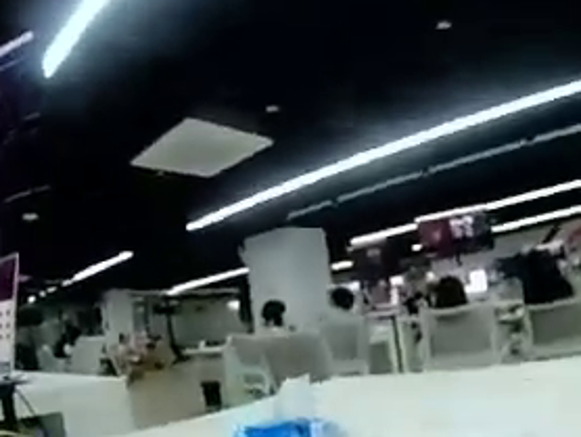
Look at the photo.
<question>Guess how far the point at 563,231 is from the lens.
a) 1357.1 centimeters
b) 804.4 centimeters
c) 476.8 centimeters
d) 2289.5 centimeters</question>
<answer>c</answer>
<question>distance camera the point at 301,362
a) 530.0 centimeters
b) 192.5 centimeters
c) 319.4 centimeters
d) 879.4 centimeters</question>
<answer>b</answer>
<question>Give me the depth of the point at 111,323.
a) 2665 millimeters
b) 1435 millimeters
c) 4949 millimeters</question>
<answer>c</answer>
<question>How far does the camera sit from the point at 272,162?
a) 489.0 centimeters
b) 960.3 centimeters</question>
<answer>a</answer>
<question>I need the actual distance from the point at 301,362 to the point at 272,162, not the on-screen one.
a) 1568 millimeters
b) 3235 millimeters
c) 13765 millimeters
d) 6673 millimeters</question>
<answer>b</answer>
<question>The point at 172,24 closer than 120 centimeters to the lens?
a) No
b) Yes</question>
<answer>a</answer>
